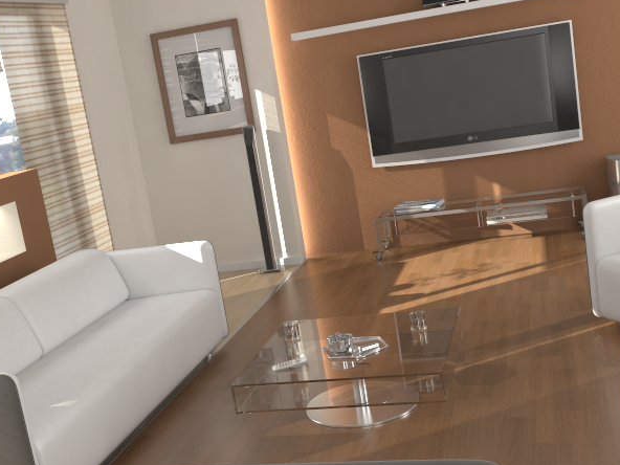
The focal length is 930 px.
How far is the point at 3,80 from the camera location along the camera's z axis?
628 centimetres

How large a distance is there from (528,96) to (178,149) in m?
2.78

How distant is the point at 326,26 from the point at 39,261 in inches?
118

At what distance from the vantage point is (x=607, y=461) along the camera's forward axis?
11.1 ft

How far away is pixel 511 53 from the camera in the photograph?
6987mm

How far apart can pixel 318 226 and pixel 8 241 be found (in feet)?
9.18

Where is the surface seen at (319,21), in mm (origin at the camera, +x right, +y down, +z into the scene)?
(76, -1654, 7347)

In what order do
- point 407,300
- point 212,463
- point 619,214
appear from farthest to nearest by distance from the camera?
point 407,300, point 619,214, point 212,463

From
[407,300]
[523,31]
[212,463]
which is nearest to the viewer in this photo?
[212,463]

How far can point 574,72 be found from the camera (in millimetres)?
6925

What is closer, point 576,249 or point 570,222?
point 576,249

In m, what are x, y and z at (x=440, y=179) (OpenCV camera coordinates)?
(1.03, -0.42, 7.40)

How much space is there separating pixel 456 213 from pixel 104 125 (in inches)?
109

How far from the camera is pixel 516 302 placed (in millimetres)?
5535

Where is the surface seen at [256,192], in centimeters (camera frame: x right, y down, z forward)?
(-42, -31, 726)

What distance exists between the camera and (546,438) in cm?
366

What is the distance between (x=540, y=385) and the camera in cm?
420

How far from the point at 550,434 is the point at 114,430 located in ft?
6.03

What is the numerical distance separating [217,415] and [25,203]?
2125 millimetres

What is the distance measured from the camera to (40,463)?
11.3 feet

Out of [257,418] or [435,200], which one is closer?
[257,418]

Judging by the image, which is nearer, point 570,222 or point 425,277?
point 425,277

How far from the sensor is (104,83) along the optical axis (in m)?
7.19
